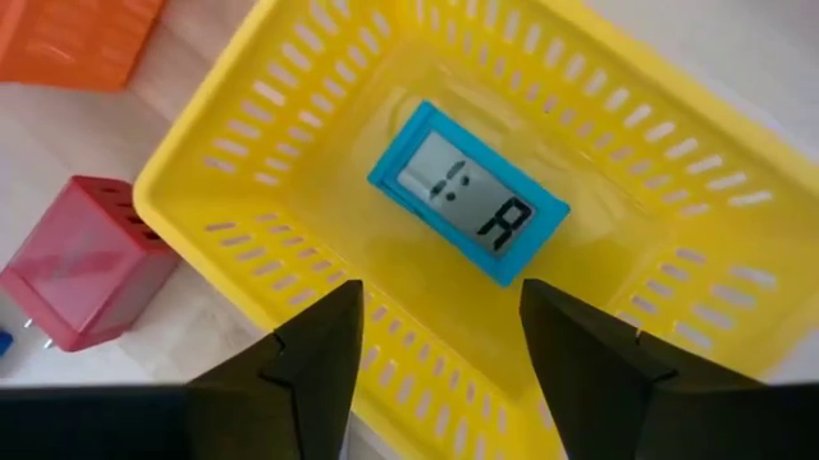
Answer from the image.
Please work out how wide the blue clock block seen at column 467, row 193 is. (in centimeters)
I'd say 3.4 cm.
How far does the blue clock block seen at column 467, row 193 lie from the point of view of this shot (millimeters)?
Its depth is about 144 mm.
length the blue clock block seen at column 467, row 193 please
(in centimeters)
Estimated 6.3 cm.
